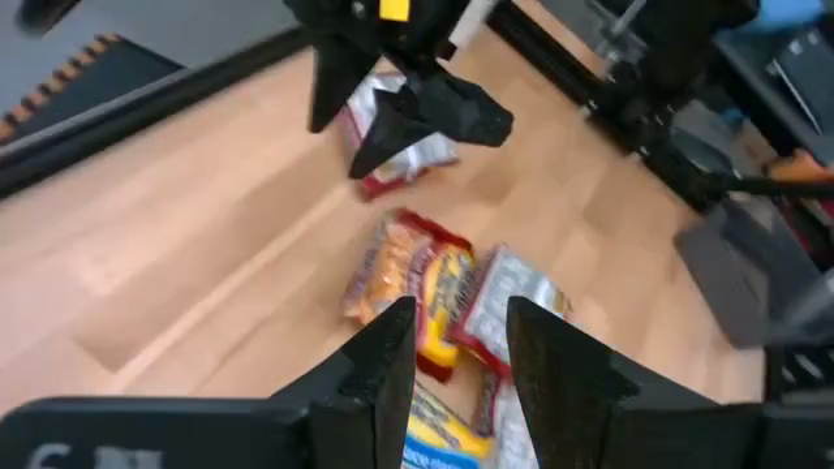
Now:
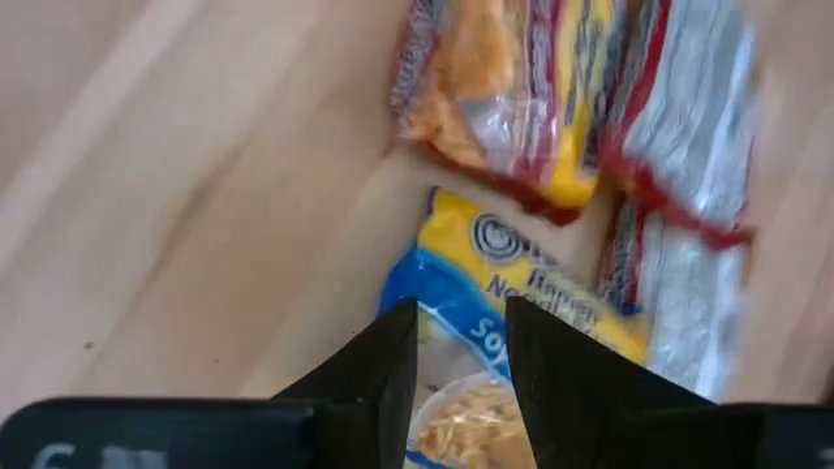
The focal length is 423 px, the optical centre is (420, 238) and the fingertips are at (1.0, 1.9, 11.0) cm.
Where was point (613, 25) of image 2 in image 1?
[460, 277]
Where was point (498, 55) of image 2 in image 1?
[392, 283]
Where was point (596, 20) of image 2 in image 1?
[449, 272]
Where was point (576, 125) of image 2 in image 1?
[438, 319]
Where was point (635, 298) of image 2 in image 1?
[492, 430]
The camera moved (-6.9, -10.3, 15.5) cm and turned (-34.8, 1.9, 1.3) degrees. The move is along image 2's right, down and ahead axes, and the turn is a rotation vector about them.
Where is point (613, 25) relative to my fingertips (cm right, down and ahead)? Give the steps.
Match in image 1: (460, 277)
Lens distortion: small
Without the rotation = (460, 277) rotated by (34.8, -1.9, -1.3) degrees = (448, -2)
Shift in x = 448 - 613 = -165 px
Pixels from centre = 448 - 420 = 28 px
Depth = (focal length * move right - pixels from centre * move ahead) / shift = (423 * (-6.9) - 28 * 15.5) / (-165) = (-2918.7 - 434) / (-165) = -3352.7 / (-165) = 20.3 cm
Right of the camera: about 9.3 cm
Down from the camera: about -10.4 cm
From the fingertips = (right, down, depth) - fingertips = (9.3, -10.4, 20.3) - (1.0, 1.9, 11.0) = (8.3, -12.3, 9.3) cm
Between the fingers? no
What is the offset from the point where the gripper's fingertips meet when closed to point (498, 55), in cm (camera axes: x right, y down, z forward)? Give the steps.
Match in image 1: (392, 283)
Lens distortion: small
Without the rotation = (392, 283) rotated by (34.8, -1.9, -1.3) degrees = (371, 7)
Shift in x = 371 - 498 = -127 px
Pixels from centre = 371 - 420 = -49 px
Depth = (focal length * move right - pixels from centre * move ahead) / shift = (423 * (-6.9) - (-49) * 15.5) / (-127) = (-2918.7 - (-759.5)) / (-127) = -2159.2 / (-127) = 17.0 cm
Right of the camera = (x - centre x) * depth / focal length = (498 - 420) * 17.0 / 423 = 3.1 cm
Down from the camera = (y - centre y) * depth / focal length = (55 - 238) * 17.0 / 423 = -7.4 cm
From the fingertips = (right, down, depth) - fingertips = (3.1, -7.4, 17.0) - (1.0, 1.9, 11.0) = (2.1, -9.3, 6.0) cm
Between the fingers? no
